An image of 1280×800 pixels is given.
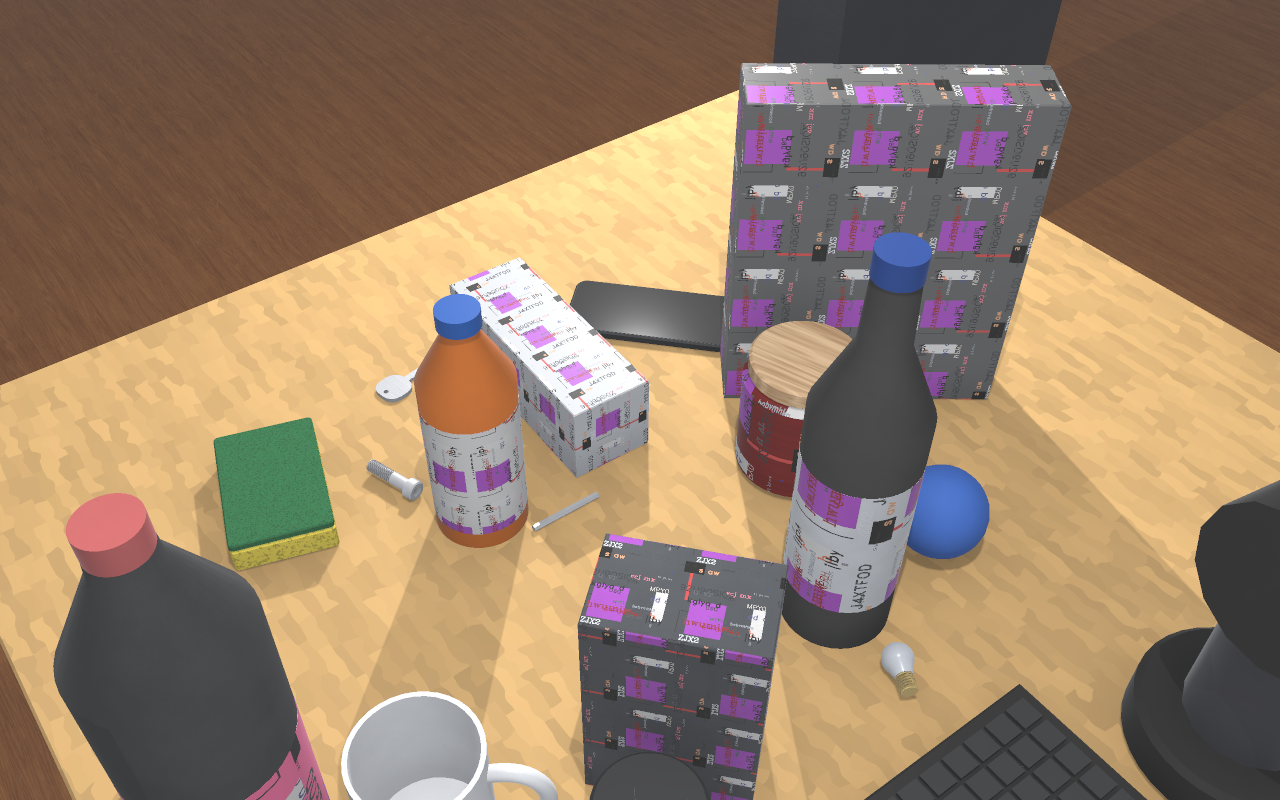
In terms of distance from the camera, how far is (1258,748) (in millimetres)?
683

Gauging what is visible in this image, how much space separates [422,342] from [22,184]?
2.070 metres

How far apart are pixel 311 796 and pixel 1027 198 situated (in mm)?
604

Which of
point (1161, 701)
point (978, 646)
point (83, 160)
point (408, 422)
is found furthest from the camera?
point (83, 160)

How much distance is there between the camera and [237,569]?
0.836 meters

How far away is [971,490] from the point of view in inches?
32.09

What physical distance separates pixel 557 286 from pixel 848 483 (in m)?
0.460

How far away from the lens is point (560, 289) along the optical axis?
42.24 inches

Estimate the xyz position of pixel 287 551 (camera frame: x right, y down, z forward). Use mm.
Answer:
(-249, 107, 840)

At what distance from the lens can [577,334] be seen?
3.037ft

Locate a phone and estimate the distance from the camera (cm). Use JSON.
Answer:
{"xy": [651, 315], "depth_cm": 103.4}

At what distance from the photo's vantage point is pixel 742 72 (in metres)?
0.817

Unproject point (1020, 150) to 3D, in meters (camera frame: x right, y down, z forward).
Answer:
(0.259, -0.170, 0.810)

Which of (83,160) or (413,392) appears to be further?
(83,160)

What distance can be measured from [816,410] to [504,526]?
27.1 centimetres

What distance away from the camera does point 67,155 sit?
274.3 centimetres

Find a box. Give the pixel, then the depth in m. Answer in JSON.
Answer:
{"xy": [679, 659], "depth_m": 0.612}

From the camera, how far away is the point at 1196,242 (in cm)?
253.0

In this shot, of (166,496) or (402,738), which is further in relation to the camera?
(166,496)
